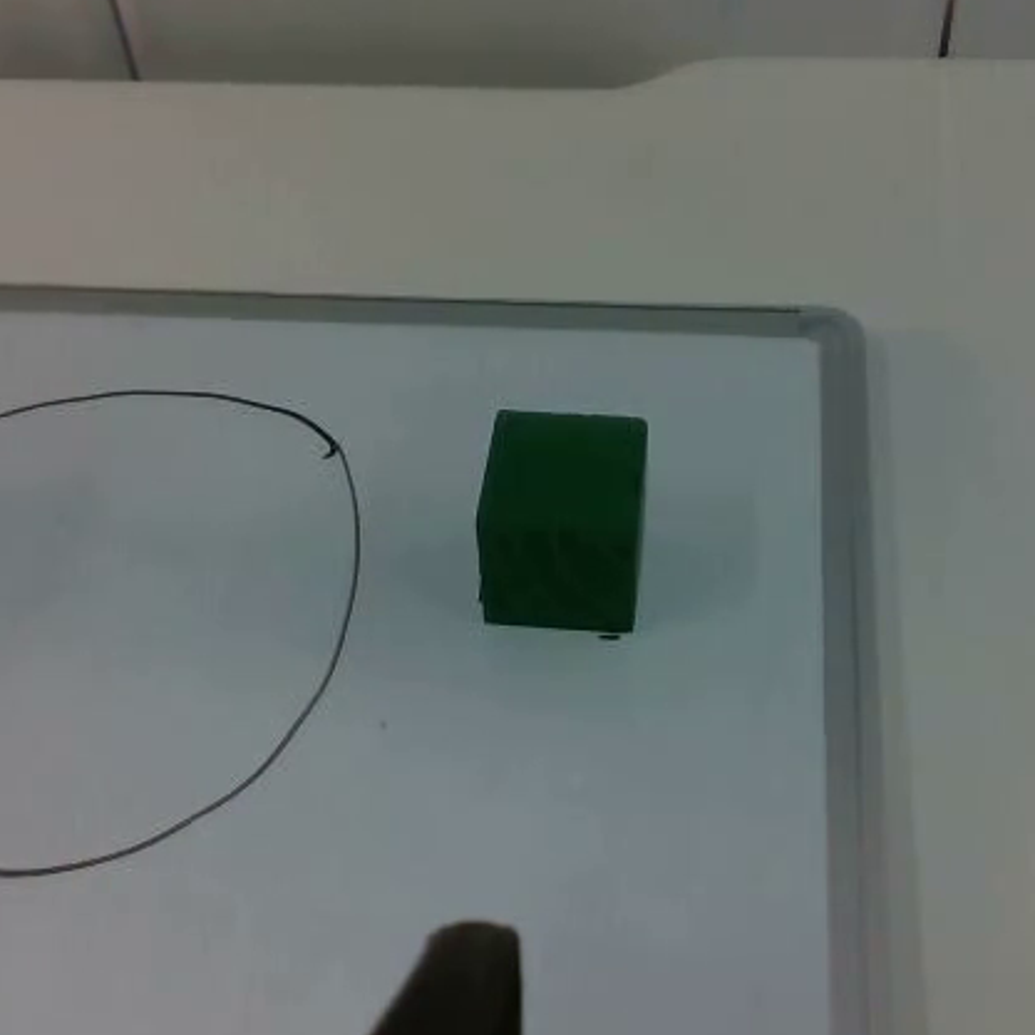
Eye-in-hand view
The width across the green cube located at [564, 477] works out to 49 mm.
